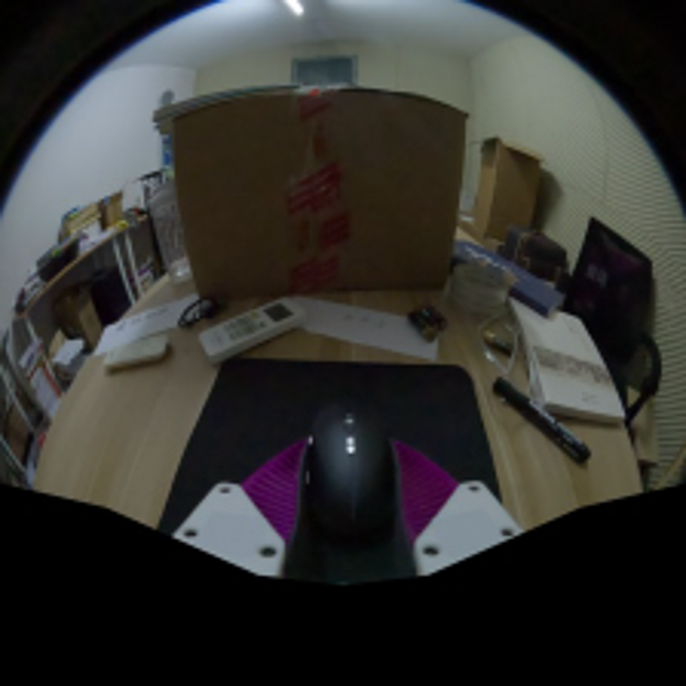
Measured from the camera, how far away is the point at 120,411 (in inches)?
8.39

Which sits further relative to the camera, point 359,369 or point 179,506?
point 359,369

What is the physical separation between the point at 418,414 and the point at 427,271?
0.259 m

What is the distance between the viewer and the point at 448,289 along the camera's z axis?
43.5cm

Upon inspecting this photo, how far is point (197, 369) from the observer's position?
275mm

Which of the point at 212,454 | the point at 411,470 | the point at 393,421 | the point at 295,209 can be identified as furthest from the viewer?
the point at 295,209

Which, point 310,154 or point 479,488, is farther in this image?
point 310,154

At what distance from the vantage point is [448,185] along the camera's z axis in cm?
31.0

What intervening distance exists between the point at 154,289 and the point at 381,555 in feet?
1.909

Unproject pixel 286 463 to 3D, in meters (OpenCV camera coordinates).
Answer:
(-0.028, 0.060, 0.121)

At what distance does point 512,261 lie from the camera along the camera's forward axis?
1.383 m

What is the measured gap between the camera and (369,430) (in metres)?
0.144

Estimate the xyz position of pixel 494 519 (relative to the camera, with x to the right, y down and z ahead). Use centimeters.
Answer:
(5.3, 6.2, 6.7)

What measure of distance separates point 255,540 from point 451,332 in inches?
13.08

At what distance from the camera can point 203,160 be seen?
251 mm

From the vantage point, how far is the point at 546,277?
4.297 ft

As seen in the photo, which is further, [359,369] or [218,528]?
[359,369]

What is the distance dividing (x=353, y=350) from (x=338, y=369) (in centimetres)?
4.0

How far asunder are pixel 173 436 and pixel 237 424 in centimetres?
7.0

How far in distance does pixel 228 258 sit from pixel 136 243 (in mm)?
2544

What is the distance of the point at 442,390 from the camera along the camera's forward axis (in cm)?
25.0

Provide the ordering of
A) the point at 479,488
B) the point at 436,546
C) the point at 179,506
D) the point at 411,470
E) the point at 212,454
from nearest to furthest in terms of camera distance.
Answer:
the point at 436,546 < the point at 479,488 < the point at 411,470 < the point at 179,506 < the point at 212,454

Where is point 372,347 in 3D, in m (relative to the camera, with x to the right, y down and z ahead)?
(0.033, 0.006, 0.310)
